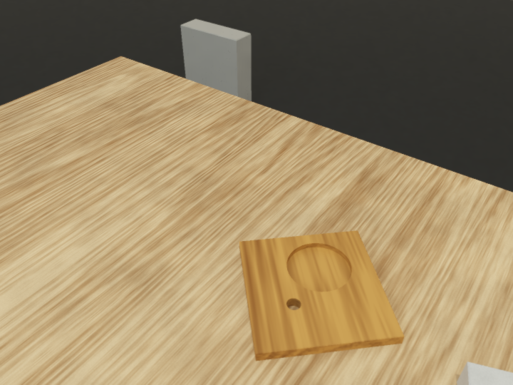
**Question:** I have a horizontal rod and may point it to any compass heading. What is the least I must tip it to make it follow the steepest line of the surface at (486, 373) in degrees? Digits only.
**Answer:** 0

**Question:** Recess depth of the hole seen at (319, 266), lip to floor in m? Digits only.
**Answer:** 0.004

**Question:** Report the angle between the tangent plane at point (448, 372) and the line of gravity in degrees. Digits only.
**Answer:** 90

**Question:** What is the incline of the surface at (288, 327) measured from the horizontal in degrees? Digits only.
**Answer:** 0

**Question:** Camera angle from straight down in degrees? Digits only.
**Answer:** 51

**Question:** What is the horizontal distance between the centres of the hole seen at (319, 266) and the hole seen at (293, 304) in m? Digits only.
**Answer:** 0.040

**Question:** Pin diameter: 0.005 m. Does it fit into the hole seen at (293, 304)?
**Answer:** yes

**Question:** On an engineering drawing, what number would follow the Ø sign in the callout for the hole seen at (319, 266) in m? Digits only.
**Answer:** 0.047

